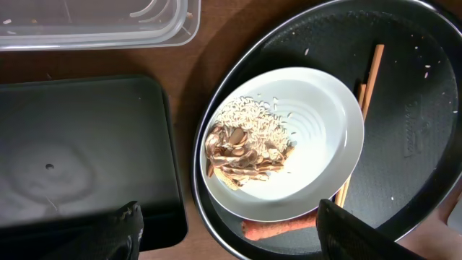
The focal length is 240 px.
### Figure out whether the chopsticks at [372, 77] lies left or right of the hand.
Right, no doubt.

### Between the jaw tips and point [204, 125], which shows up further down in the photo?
The jaw tips are further down in the photo.

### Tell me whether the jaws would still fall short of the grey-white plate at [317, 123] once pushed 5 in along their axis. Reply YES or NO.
YES

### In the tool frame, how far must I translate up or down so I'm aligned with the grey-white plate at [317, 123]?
Go 3.9 cm down.

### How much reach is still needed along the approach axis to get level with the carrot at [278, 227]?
Around 13.8 cm forward.

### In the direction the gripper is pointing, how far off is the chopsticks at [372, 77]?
18.7 cm or so.

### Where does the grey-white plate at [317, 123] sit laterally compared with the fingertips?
Just about 9.7 cm right.

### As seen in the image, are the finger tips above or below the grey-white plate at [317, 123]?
In the image, the finger tips are below the grey-white plate at [317, 123].

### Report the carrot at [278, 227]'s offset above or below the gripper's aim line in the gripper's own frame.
Shift 16.6 cm down.

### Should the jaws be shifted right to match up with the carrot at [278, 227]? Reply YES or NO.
YES

